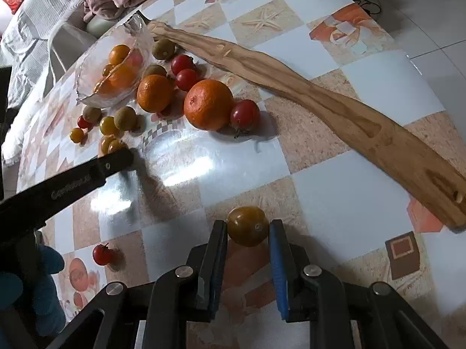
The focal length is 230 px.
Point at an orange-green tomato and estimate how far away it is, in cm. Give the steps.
Location: (247, 222)
Endpoints: (248, 206), (248, 246)
Size in pixels = 246 − 206 = 40 px
Physical size ≈ 2.2 cm
Depth = focal length × physical size / size in pixels = 230 × 2.2 / 40 = 12.7 cm
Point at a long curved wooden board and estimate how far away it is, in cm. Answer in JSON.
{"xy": [435, 183], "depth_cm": 10.1}
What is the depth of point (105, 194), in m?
0.211
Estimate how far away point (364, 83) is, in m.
0.144
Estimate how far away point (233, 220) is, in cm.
11.7
